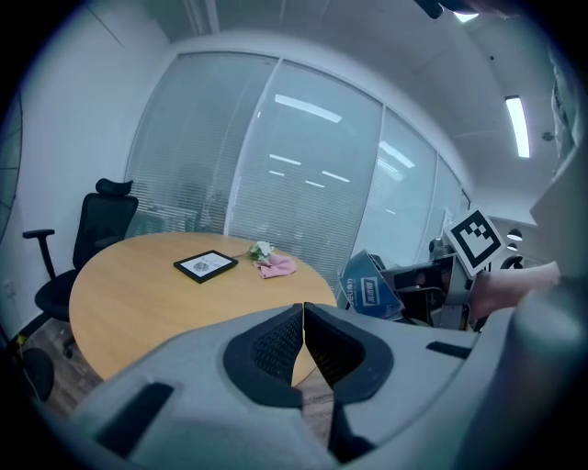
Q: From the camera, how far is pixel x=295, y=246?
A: That's 1092 millimeters.
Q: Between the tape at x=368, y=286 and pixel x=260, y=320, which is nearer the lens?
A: Pretty sure it's pixel x=260, y=320.
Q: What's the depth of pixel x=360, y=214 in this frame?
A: Estimated at 1149 millimeters.
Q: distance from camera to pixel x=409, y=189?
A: Estimated at 1213 millimeters.
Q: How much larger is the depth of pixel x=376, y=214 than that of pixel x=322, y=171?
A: Looks like 177 millimeters.
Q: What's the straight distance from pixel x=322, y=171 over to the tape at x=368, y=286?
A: Best guess: 1038 millimeters.
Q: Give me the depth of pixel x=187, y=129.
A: Maybe 733 millimeters.
